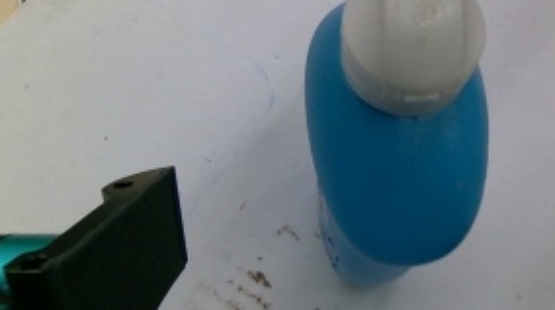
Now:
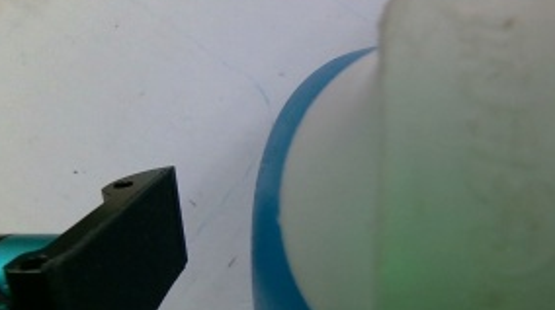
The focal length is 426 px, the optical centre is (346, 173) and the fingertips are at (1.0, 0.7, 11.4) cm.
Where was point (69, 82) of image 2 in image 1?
[96, 66]
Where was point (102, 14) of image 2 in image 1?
[123, 10]
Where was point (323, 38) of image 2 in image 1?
[309, 28]
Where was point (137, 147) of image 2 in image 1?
[158, 117]
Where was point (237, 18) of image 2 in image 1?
[238, 13]
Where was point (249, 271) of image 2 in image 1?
[257, 212]
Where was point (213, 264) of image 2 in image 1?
[227, 208]
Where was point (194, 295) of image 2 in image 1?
[212, 232]
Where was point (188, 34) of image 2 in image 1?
[198, 25]
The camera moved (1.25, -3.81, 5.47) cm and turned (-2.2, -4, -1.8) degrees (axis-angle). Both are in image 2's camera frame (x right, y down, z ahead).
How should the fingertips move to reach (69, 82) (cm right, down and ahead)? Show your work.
In image 1: (96, 66)
Lens distortion: small
Corrected for the turn = (96, 66) rotated by (2.2, 4, 1.8) degrees = (136, 46)
Parallax in x = 136 - 69 = 67 px
Pixels from centre = 136 - 346 = -210 px
Depth = (focal length * move right - pixels from centre * move ahead) / parallax = (426 * 1.25 - (-210) * 5.47) / 67 = (532.5 - (-1148.7)) / 67 = 1681.2 / 67 = 25.1 cm
Right of the camera ≈ -16.5 cm
Down from the camera ≈ -5.4 cm
From the fingertips = (right, down, depth) - fingertips = (-16.5, -5.4, 25.1) - (1.0, 0.7, 11.4) = (-17.5, -6.1, 13.7) cm
If I closed now, would that point be between the fingertips? no
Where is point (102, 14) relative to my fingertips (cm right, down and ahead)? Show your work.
In image 1: (123, 10)
Lens distortion: small
Corrected for the turn = (123, 10) rotated by (2.2, 4, 1.8) degrees = (162, -10)
Parallax in x = 162 - 102 = 60 px
Pixels from centre = 162 - 346 = -184 px
Depth = (focal length * move right - pixels from centre * move ahead) / parallax = (426 * 1.25 - (-184) * 5.47) / 60 = (532.5 - (-1006.48)) / 60 = 1538.98 / 60 = 25.6 cm
Right of the camera ≈ -14.8 cm
Down from the camera ≈ -9.7 cm
From the fingertips = (right, down, depth) - fingertips = (-14.8, -9.7, 25.6) - (1.0, 0.7, 11.4) = (-15.8, -10.4, 14.2) cm
If I closed now, would that point be between the fingertips? no
